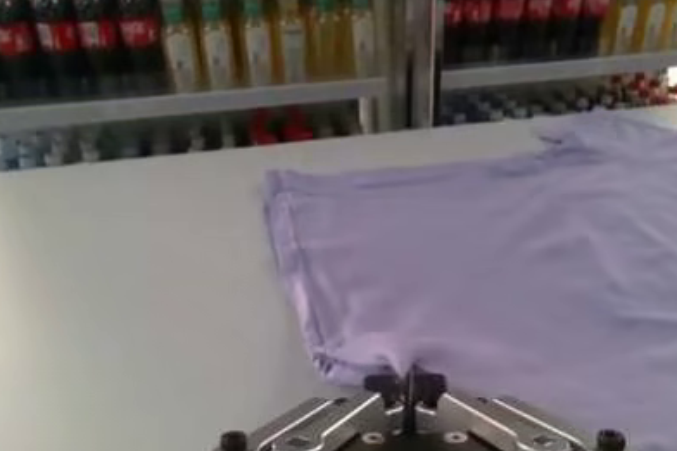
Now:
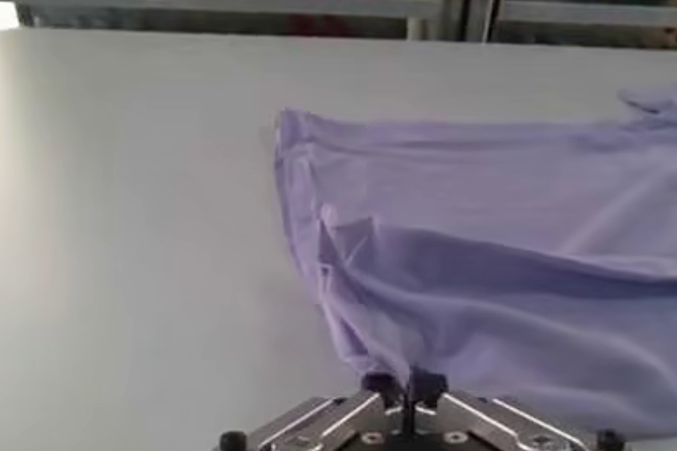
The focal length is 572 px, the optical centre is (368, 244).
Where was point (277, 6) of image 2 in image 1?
[231, 103]
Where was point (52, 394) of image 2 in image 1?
out of view
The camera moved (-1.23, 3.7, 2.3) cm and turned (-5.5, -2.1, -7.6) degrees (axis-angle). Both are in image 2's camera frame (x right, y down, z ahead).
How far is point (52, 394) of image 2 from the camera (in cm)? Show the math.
In image 1: out of view, so can't triangulate
Estimated depth: about 23.5 cm
